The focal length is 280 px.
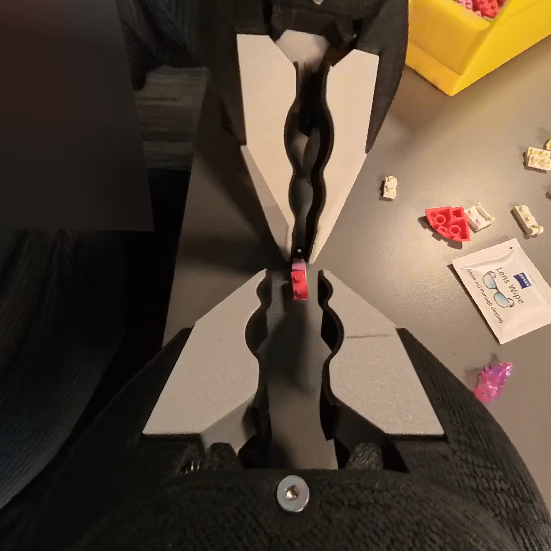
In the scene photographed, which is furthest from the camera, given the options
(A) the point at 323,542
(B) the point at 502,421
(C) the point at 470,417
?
(B) the point at 502,421

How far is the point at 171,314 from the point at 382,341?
0.12 m

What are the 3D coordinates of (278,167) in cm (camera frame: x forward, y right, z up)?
(14.2, 0.3, 5.1)

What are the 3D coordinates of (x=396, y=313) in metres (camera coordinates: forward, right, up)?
(0.156, 0.071, -0.023)

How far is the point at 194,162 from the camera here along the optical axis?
205 millimetres

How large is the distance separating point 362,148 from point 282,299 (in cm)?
8.9

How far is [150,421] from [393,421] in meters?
0.06

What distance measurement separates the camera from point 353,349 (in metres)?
0.08

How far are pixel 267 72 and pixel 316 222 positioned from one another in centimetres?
6.8

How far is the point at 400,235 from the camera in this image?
17.9 cm

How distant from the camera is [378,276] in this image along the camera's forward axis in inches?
6.55

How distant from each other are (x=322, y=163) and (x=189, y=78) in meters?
1.53

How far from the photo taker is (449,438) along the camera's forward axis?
0.186ft

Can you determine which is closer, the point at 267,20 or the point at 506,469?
the point at 506,469

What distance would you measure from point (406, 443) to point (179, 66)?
0.889ft

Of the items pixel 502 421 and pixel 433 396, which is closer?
pixel 433 396

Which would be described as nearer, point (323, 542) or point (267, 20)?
point (323, 542)

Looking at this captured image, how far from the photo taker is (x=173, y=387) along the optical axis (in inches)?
2.94

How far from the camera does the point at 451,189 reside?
194 mm

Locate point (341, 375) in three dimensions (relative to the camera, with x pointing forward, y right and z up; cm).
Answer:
(7.5, 1.9, -2.8)

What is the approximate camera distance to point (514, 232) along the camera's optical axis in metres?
0.18

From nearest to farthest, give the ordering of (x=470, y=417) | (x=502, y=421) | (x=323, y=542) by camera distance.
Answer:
(x=323, y=542) < (x=470, y=417) < (x=502, y=421)

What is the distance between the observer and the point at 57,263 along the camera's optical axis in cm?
19.1
